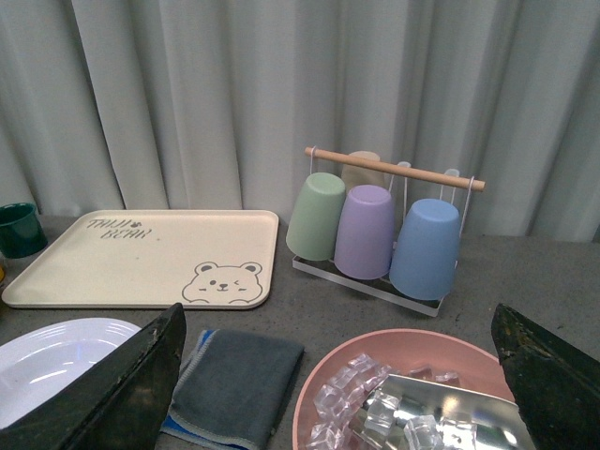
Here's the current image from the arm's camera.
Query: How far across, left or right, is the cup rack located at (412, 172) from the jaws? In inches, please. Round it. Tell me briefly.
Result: From here, 6 in right.
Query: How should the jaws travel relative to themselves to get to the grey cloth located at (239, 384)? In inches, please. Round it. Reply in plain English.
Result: 3 in left, 10 in down and 7 in forward to reach the grey cloth.
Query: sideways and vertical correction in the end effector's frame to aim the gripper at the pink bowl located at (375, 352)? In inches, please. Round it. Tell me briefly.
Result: The gripper should go 2 in right and 8 in down.
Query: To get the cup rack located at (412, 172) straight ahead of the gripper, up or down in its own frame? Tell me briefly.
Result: You'd move down.
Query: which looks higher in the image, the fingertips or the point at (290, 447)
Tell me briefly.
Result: In the image, the fingertips appear higher than the point at (290, 447).
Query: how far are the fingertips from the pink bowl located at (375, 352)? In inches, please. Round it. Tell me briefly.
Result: Around 10 in, I'd say.
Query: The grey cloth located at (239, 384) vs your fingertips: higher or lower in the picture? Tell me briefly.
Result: In the picture, the grey cloth located at (239, 384) appears lower than the fingertips.
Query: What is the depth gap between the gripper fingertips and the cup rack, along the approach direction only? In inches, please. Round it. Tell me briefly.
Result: Roughly 16 in.
